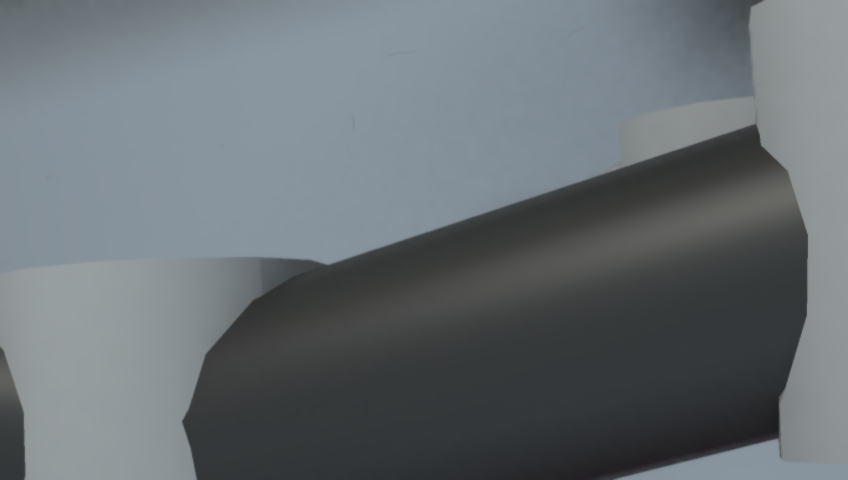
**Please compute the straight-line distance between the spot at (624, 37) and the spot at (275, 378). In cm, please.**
38.3 centimetres

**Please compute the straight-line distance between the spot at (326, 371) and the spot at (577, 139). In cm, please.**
35.8 centimetres

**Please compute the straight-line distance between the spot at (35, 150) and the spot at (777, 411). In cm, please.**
45.6 centimetres

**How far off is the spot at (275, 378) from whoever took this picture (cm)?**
46.7 centimetres

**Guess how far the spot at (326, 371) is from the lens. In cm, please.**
45.9 centimetres

